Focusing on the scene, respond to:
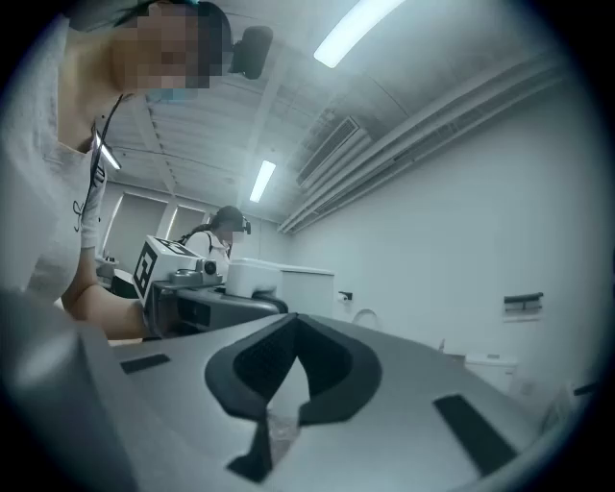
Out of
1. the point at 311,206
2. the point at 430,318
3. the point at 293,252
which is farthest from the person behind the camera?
the point at 293,252

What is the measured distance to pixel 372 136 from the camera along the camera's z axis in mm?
1234

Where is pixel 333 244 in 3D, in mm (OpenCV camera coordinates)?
(416, 15, 2307)

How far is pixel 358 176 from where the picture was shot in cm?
163.6

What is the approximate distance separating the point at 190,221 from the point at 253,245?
1.63 meters

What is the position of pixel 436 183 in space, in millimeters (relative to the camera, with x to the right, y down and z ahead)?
(1235, -582, 1062)

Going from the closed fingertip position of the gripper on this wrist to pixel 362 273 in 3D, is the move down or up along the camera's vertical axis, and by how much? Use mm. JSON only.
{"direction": "down", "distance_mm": 313}

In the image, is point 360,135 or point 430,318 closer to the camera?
point 430,318

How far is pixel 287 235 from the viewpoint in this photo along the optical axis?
3.90 meters

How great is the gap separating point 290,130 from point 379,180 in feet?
4.01

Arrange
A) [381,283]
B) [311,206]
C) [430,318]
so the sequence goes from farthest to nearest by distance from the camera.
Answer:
[311,206]
[381,283]
[430,318]

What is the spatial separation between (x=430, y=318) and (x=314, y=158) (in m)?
2.09

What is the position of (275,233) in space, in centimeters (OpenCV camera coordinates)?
(-86.1, -25.4, 375.8)

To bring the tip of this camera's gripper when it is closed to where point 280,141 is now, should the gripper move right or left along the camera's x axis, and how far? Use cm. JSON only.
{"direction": "left", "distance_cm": 34.6}

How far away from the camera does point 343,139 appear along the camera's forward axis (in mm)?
1297

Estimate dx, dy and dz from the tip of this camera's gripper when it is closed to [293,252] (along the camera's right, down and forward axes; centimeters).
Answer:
(-35.8, 16.4, 352.9)

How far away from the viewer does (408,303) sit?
113.6cm

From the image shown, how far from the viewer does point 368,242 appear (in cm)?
171.6

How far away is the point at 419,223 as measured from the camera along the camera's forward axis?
1.20m

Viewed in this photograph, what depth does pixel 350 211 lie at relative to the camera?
83.47 inches

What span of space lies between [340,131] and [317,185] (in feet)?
2.87

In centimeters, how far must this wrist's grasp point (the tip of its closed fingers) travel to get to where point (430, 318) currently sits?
143.5

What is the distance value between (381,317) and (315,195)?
185.2 centimetres

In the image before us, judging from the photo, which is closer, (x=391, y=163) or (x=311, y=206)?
(x=391, y=163)

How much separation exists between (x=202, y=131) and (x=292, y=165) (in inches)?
53.58

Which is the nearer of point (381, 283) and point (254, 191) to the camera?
point (381, 283)

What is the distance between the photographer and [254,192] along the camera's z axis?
2.27 m
